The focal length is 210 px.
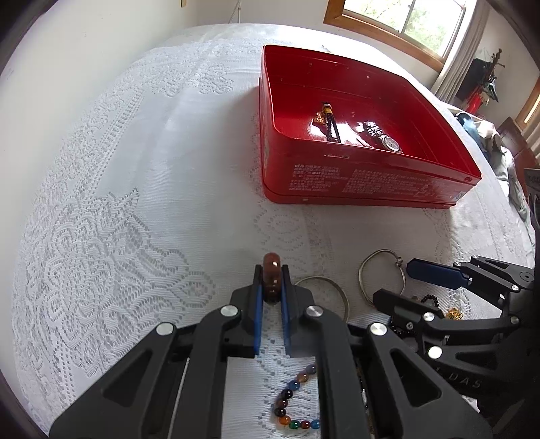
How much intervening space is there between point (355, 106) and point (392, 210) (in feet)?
0.627

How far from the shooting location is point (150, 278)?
131mm

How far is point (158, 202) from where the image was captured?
0.160 m

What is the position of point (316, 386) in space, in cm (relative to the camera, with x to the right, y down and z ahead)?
(3.1, 11.2, 10.7)

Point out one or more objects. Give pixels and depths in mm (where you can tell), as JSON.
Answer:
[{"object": "brown bangle", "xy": [271, 282]}, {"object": "red tin box", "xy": [354, 188], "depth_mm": 155}, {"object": "gold charm", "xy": [453, 314]}]

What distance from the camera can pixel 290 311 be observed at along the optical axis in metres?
0.084

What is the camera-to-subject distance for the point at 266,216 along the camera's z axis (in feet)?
0.536

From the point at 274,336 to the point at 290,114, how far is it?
0.234 meters

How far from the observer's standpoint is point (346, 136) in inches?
8.80

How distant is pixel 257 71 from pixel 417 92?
0.891 feet

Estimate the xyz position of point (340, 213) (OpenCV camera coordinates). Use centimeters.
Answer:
(5.9, -0.8, 17.2)

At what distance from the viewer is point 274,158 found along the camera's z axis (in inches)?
5.13

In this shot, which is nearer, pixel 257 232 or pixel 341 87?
pixel 257 232

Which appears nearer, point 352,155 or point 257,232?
point 352,155

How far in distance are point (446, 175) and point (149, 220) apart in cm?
26.3

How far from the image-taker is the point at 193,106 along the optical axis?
0.744 ft

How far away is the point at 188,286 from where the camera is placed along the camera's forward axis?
133 mm

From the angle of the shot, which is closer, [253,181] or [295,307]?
[295,307]
